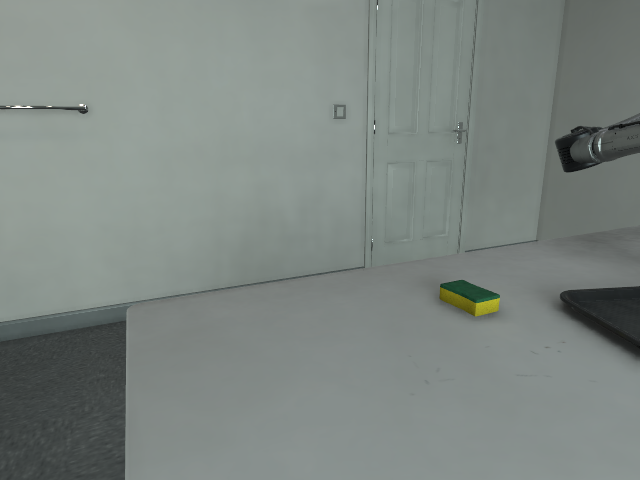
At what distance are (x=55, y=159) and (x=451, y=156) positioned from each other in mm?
2483

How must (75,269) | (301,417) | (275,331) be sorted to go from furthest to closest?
1. (75,269)
2. (275,331)
3. (301,417)

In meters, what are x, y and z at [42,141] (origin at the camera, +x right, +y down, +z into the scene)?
(-1.349, -0.479, 2.042)

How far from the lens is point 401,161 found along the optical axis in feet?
9.52

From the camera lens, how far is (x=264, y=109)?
96.07 inches

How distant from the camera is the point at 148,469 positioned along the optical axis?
35.3cm

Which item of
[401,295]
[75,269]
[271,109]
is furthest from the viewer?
[271,109]

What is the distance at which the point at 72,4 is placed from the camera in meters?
1.97

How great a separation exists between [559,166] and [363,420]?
140.65 inches

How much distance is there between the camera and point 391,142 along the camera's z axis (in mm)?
2836

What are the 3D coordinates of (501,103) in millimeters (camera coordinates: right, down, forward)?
(1357, -1021, 3141)

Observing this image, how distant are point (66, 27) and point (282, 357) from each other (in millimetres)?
2180

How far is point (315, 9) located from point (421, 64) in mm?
808

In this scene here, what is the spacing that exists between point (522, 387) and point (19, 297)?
96.24 inches

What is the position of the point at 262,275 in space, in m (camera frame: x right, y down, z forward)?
(-0.365, 0.226, 2.669)

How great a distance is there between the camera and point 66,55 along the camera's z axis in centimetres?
200.4

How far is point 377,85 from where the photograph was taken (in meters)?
2.70

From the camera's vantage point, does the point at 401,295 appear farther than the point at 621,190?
No

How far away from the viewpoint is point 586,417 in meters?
0.41

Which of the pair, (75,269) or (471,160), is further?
(471,160)

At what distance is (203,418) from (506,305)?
0.49 m

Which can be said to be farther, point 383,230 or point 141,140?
point 383,230

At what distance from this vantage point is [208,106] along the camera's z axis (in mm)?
2313
